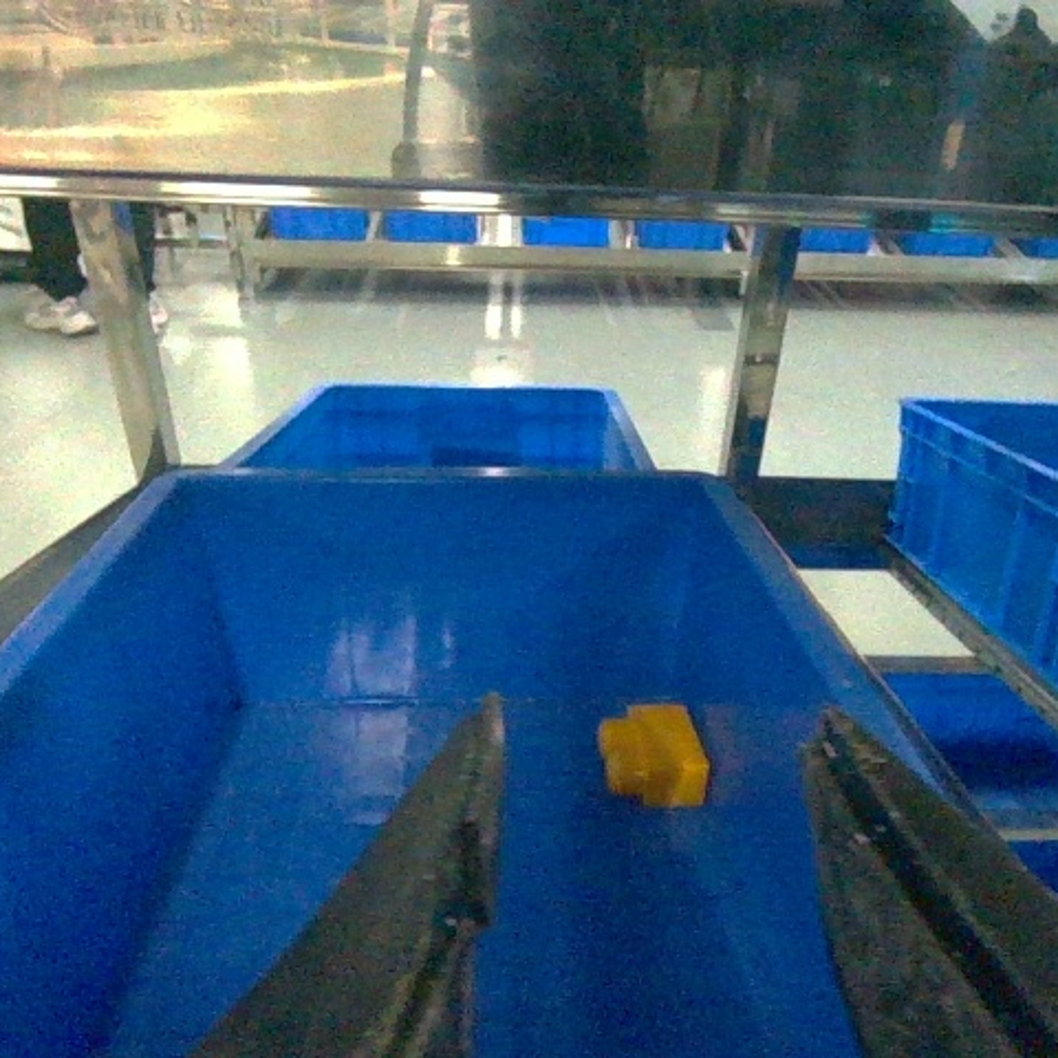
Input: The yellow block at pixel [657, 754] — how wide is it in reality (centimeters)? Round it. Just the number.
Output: 7
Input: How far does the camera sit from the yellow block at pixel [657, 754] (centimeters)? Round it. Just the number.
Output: 54
